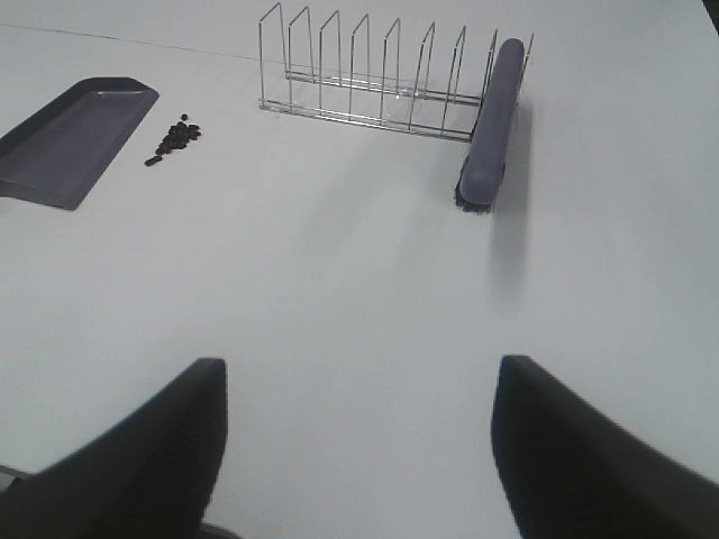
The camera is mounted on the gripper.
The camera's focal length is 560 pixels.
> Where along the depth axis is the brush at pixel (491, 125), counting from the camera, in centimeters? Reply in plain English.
Measured from the camera, the brush at pixel (491, 125) is 46.5 centimeters away.
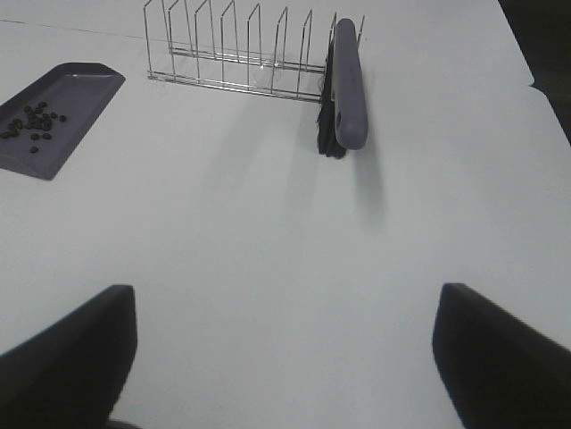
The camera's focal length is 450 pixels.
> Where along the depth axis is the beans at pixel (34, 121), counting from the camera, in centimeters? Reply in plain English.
Measured from the camera, the beans at pixel (34, 121) is 55.6 centimeters away.
